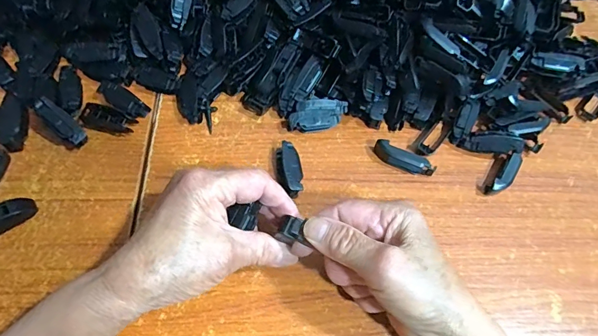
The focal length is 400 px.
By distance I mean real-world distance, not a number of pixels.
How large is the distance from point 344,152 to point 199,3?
19.8 centimetres

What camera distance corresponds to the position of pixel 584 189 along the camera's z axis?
0.36m

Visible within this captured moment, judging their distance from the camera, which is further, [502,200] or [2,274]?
[502,200]

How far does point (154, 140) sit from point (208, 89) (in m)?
0.07

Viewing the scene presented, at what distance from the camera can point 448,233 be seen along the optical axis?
333 mm

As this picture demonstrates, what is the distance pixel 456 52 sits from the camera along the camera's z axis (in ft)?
1.22

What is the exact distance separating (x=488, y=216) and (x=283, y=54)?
231mm

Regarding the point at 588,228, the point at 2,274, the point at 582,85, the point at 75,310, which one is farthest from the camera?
the point at 582,85

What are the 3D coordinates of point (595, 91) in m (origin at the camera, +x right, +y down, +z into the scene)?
(0.300, -0.077, 0.402)

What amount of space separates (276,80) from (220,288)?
186 mm

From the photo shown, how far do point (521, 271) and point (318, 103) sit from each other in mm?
219

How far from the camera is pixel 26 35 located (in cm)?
39.6

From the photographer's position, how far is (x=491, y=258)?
326mm

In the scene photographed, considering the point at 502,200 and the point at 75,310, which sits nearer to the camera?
the point at 75,310

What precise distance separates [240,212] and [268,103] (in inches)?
4.82

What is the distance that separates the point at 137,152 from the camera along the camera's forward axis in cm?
35.2

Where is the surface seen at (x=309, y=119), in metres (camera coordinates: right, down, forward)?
(0.009, -0.044, 0.360)

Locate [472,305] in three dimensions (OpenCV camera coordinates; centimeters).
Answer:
(10.2, 8.1, 23.4)

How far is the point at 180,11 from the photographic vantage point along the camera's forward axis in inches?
14.46

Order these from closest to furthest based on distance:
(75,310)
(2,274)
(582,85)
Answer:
(75,310), (2,274), (582,85)

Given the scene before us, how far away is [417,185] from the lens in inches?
13.91

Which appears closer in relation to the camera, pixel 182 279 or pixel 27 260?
pixel 182 279

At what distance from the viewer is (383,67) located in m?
0.37
